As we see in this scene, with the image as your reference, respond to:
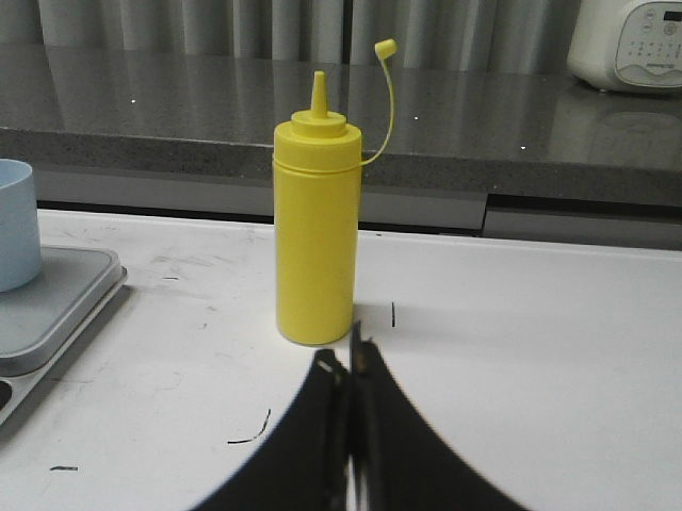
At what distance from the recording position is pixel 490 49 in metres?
1.104

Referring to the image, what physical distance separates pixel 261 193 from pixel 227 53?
0.684m

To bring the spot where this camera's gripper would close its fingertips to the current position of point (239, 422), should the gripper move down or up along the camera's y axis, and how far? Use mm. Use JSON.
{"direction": "down", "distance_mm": 84}

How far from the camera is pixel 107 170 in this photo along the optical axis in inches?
23.58

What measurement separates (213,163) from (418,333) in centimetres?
29.6

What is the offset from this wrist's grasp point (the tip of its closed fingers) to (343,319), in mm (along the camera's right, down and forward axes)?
(2, 28, 295)

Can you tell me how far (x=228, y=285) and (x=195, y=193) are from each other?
0.161 metres

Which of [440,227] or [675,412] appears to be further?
[440,227]

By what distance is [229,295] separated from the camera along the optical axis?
0.472 m

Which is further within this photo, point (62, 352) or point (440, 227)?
point (440, 227)

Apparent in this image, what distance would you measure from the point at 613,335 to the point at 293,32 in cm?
89.4

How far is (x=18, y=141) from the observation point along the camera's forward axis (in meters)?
0.584

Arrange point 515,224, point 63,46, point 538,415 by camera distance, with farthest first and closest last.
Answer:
point 63,46 > point 515,224 > point 538,415

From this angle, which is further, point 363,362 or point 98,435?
point 98,435

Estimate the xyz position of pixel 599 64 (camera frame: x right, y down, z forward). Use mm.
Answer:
(421, -287, 851)

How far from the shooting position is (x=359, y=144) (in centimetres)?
34.0

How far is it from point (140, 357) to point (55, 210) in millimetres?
314

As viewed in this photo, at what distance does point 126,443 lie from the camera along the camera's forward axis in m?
0.322

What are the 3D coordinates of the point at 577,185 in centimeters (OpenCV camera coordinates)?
(25.7, -6.2, 56.7)

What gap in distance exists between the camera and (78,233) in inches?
22.34

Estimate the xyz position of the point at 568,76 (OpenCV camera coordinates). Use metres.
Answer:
(0.474, -0.343, 1.087)

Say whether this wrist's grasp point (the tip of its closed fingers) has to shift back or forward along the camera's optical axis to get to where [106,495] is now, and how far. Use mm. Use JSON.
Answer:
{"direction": "forward", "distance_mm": 174}

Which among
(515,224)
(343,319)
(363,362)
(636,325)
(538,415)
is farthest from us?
(515,224)

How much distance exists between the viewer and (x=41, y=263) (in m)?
0.423

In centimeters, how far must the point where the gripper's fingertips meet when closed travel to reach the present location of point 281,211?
23.9

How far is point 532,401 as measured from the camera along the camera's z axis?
14.46 inches

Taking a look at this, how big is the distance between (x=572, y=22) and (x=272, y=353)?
1009 millimetres
